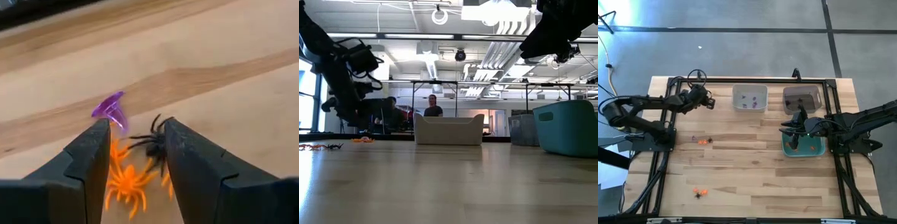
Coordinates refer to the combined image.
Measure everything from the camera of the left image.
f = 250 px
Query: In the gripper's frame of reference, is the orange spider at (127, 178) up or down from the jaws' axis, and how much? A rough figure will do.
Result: Down: 4 cm
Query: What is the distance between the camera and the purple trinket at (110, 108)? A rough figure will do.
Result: 16 cm
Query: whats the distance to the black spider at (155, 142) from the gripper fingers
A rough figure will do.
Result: 4 cm
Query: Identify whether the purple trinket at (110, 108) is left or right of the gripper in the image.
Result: Left
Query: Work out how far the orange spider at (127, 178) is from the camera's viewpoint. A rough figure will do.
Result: 14 cm
